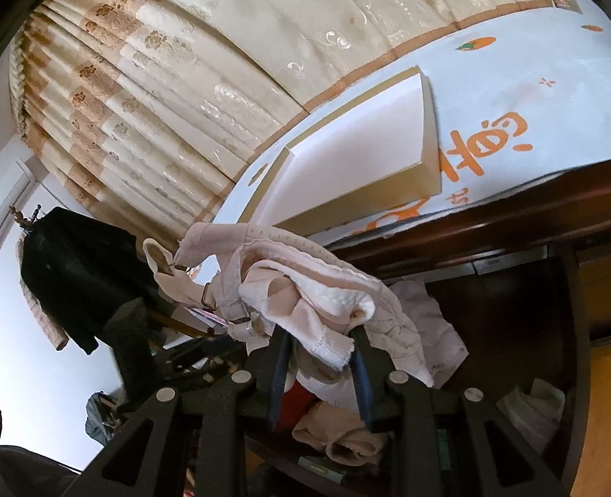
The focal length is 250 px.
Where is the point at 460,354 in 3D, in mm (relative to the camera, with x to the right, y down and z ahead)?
(155, 105, 204)

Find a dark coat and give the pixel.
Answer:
(75, 267)

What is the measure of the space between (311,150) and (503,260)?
35.5cm

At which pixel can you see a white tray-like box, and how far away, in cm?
[355, 172], 26.5 cm

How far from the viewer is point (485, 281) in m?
0.237

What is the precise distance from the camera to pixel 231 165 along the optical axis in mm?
945

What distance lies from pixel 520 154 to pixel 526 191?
1.19 inches

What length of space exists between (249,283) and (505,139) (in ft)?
0.633

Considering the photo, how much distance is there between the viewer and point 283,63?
568 mm

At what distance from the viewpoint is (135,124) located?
2.515 feet

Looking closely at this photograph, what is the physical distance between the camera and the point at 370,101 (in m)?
0.348

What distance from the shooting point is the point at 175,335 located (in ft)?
4.545

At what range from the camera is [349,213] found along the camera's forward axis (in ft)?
0.685

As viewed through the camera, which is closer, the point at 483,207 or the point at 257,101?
the point at 483,207

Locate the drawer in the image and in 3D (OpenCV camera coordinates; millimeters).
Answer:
(516,317), at (217, 68, 187)

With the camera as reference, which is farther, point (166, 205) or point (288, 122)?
point (166, 205)

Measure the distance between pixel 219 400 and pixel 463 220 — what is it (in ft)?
0.523

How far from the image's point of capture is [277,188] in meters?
0.447

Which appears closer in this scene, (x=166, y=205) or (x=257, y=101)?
(x=257, y=101)

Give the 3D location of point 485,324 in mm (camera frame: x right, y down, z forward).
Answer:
(191, 79, 212)
